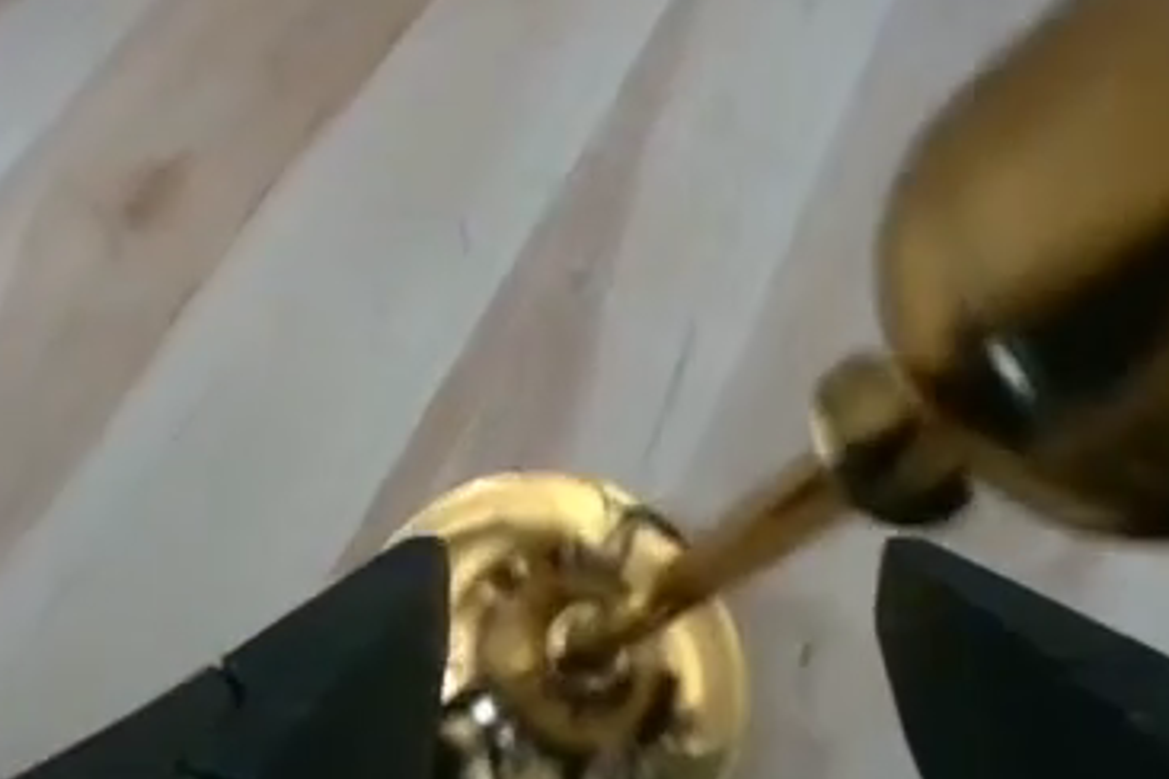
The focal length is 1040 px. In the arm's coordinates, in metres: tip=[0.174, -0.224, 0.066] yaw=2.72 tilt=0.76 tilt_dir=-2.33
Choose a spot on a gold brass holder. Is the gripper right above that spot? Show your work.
Gold brass holder: pixel (589, 745)
Spot straight below the gripper: (540, 640)
Offset right in the image ≈ 0.008 m
Offset up in the image ≈ -0.015 m
Image right, in the arm's axes = (cos(yaw), sin(yaw)) = (cos(2.72), sin(2.72)) = (-0.912, 0.409)
Image up, in the arm's axes = (-sin(yaw), cos(yaw)) = (-0.409, -0.912)
Move = offset right × image right + offset up × image up = 0.008 × (-0.912, 0.409) + (-0.015) × (-0.409, -0.912) = (-0.001, 0.017) m
New position = tip + move = (0.174, -0.224) + (-0.001, 0.017) = (0.173, -0.207) m
Length of the move = √((-0.001)² + 0.017²) = 0.017 m
Lined up (within 0.02 m)? 0.017 < 0.02, so yes
